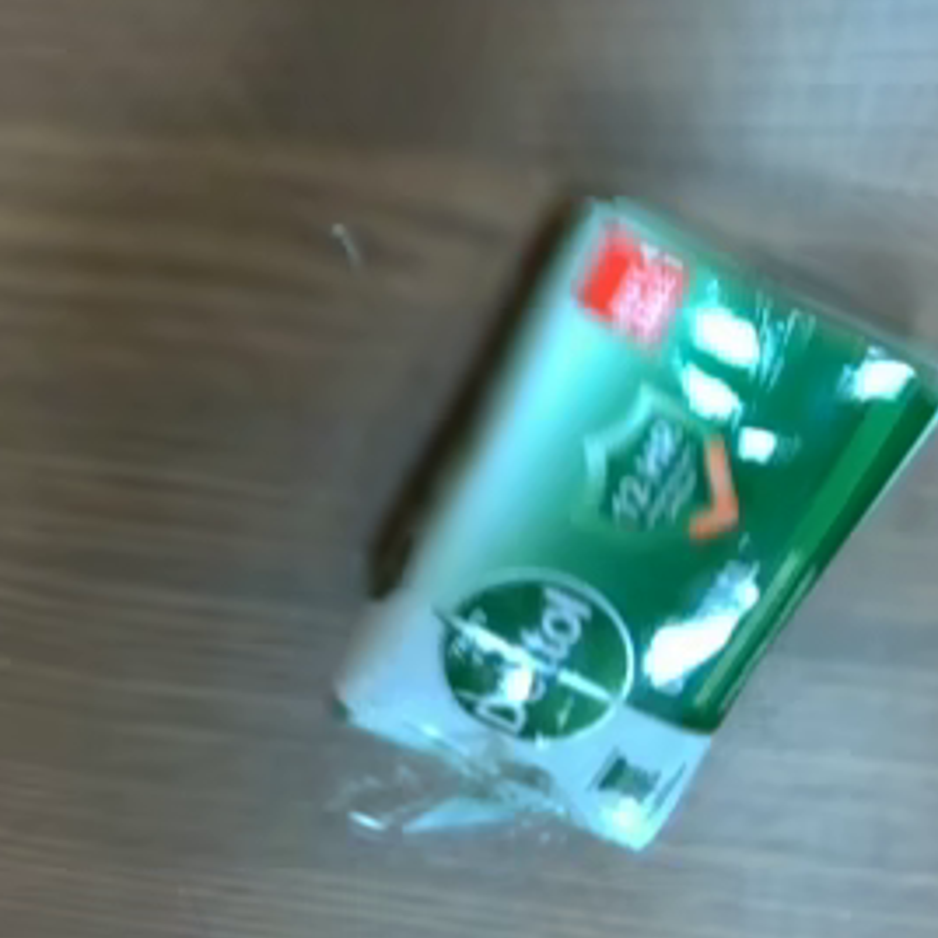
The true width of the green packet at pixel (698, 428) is 5 cm.
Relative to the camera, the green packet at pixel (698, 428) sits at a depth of 15 cm.
